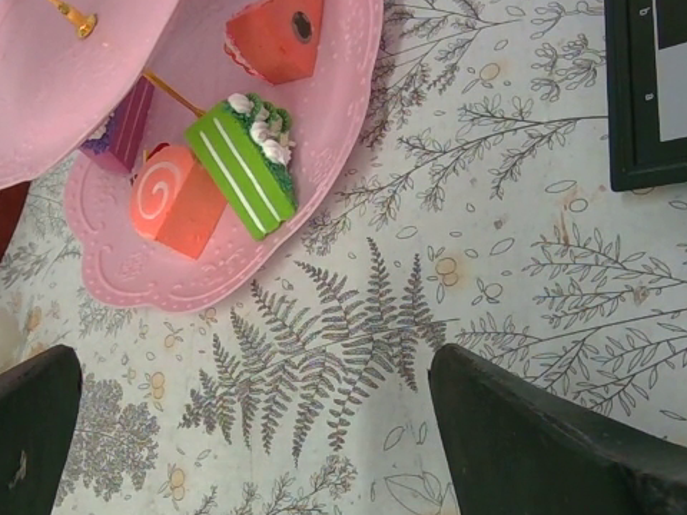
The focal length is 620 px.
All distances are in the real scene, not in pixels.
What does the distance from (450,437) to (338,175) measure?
20.5 centimetres

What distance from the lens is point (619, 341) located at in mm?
228

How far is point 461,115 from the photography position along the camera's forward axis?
0.973 feet

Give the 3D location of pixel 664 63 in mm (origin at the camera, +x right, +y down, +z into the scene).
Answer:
(110, -67, 233)

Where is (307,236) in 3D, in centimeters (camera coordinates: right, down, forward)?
(-2.0, -1.1, 32.3)

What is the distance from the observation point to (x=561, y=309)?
9.53 inches

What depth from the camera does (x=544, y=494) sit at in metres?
0.10

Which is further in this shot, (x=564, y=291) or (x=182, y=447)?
(x=182, y=447)

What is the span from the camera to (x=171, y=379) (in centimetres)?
34.3

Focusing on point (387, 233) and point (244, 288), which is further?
point (244, 288)

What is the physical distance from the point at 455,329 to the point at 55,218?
1.177 feet

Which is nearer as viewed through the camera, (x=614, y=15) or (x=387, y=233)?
(x=614, y=15)

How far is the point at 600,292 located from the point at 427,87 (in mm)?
133

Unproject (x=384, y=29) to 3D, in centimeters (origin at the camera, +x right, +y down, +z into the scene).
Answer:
(2.1, -12.2, 34.3)

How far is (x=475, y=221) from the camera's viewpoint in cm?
27.4

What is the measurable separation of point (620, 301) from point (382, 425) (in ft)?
0.34

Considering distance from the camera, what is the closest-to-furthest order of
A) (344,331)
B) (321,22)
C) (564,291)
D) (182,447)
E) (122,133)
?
(564,291)
(344,331)
(182,447)
(321,22)
(122,133)

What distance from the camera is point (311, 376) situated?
0.957 ft

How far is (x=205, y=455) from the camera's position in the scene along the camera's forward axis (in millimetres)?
310

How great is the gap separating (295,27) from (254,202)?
0.10 metres

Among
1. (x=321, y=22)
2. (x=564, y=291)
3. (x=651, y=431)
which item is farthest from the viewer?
(x=321, y=22)

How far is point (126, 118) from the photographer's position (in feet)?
1.38

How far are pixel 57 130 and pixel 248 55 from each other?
0.386 ft
